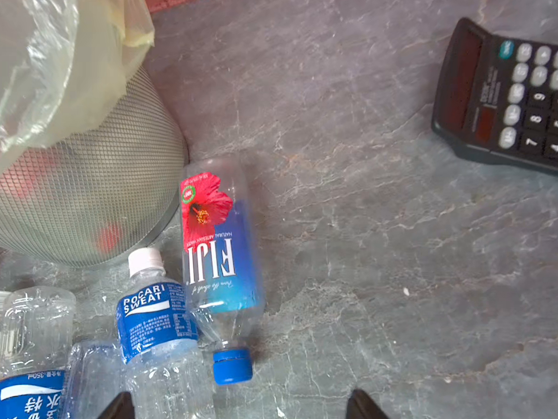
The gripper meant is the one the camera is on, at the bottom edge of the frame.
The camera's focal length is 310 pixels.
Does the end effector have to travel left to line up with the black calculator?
no
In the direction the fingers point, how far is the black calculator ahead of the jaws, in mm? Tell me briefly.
About 220mm, forward only.
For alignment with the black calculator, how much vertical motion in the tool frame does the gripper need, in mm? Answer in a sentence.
It's 60mm up.
